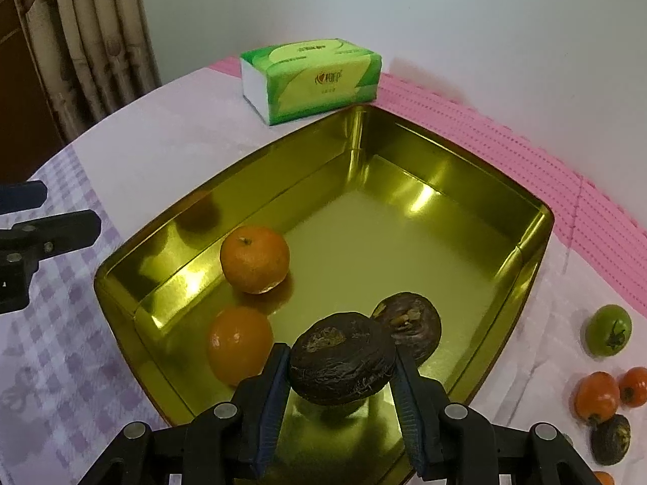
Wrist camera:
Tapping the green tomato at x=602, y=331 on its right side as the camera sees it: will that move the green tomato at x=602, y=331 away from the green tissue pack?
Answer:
No
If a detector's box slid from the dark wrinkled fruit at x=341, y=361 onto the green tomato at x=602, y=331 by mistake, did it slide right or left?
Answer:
Right
